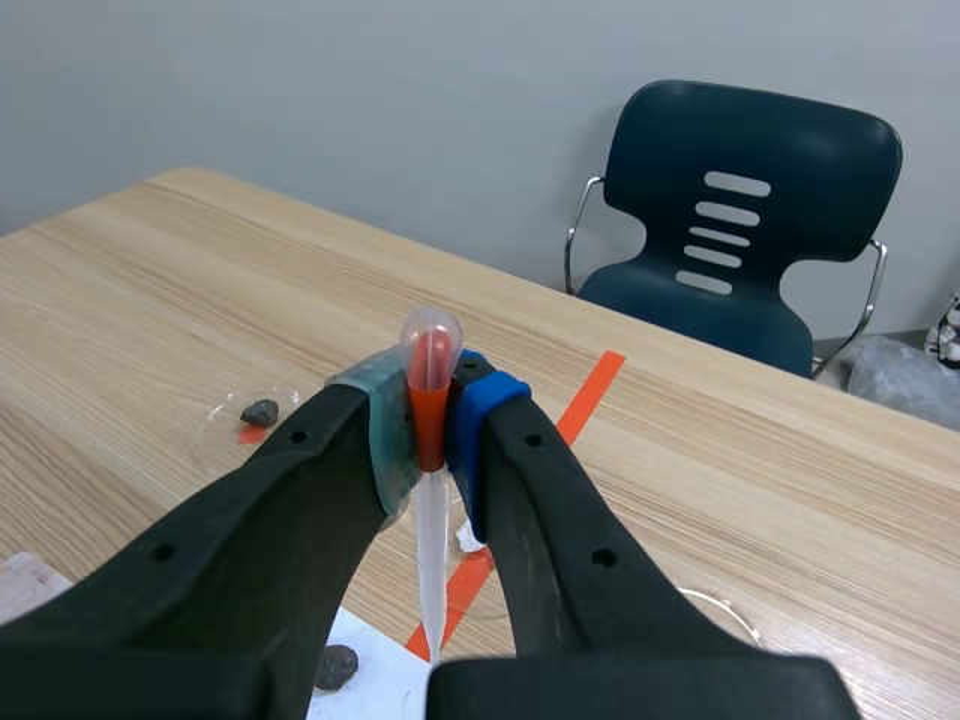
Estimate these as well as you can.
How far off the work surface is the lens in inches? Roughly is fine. 14 inches
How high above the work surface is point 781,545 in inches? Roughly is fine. 0 inches
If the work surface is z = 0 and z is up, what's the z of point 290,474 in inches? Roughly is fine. 12 inches
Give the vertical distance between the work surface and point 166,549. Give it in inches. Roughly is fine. 12 inches
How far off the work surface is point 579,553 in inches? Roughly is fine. 12 inches
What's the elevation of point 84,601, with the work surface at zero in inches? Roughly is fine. 12 inches
